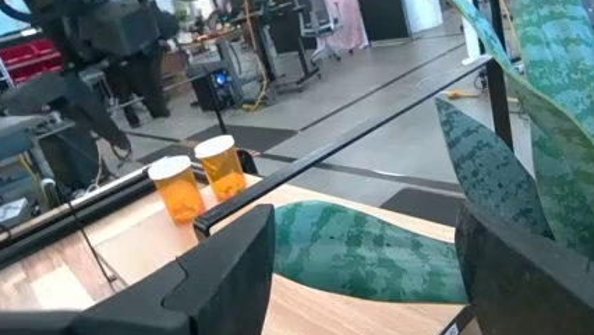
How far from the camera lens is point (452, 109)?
0.556 feet

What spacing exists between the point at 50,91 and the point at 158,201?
382mm

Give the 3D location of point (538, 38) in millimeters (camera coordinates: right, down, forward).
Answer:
(98, -52, 170)

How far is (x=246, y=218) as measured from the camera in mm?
96

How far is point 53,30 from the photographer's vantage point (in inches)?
16.28

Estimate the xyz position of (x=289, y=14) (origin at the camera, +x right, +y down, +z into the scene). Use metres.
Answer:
(-0.077, -1.721, 4.943)

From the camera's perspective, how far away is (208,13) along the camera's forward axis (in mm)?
4657

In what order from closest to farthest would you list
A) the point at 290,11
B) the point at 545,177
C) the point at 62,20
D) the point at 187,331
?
the point at 187,331 < the point at 545,177 < the point at 62,20 < the point at 290,11

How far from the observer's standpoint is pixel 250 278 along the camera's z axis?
3.33 inches

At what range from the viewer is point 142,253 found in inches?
19.87

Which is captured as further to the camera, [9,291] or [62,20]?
[9,291]

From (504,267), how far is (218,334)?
0.050 metres

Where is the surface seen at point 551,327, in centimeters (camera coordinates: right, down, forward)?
(3.8, 2.4, 6.5)

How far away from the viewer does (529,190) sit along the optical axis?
16.3cm

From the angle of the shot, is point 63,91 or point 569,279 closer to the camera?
point 569,279

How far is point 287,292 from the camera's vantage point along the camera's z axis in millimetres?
361

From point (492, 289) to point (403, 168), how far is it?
255.1 cm

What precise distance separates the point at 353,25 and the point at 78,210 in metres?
5.060

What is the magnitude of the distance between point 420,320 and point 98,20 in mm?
371

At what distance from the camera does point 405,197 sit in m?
2.258

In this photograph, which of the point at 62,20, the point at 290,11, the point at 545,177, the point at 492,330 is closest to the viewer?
the point at 492,330

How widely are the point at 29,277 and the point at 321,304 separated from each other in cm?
49.5

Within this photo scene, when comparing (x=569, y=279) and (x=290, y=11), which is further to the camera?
(x=290, y=11)
